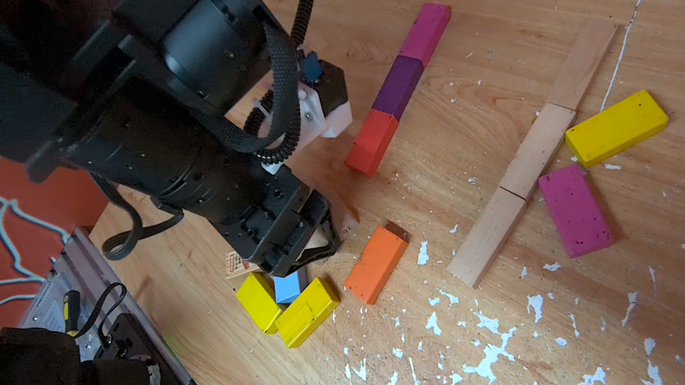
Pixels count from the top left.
<question>Estimate the physical length of the magenta block located at (575, 210) from the picture. Reply in plain English.</question>
<answer>I make the magenta block located at (575, 210) about 61 mm.</answer>
<question>The yellow block located at (615, 126) — depth? Reply in plain English.</question>
<answer>Its depth is about 261 mm.</answer>
<question>Camera-to-magenta block located at (575, 210) range? Reply in plain English.</question>
<answer>Somewhere near 256 mm.</answer>
